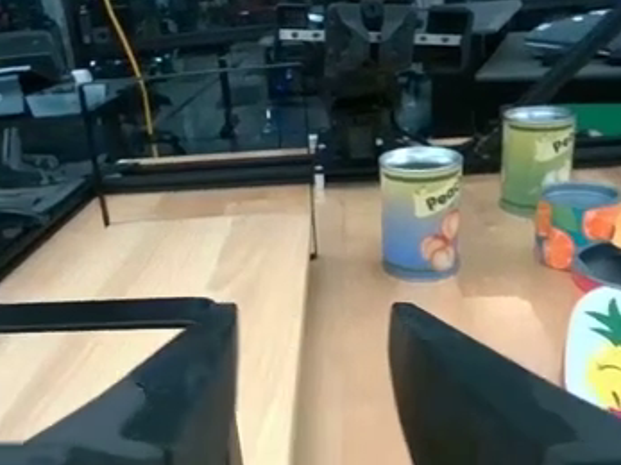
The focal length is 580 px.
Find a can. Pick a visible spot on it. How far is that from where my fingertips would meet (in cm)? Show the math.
Where the fingertips would meet: at (311, 325), depth ~ 11.0 cm
Can: at (421, 170), depth ~ 45.1 cm
Ahead = object depth - fingertip depth = 45.1 - 11.0 = 34.1 cm
Right of the fingertips ~ 11.7 cm
Down from the fingertips ~ -6.1 cm
Total distance = sqrt(ahead**2 + right**2 + down**2) = sqrt(34.1**2 + 11.7**2 + (-6.1)**2) = 36.6 cm
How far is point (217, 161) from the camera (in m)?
0.82
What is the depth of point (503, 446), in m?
0.07
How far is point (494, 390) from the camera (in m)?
0.07
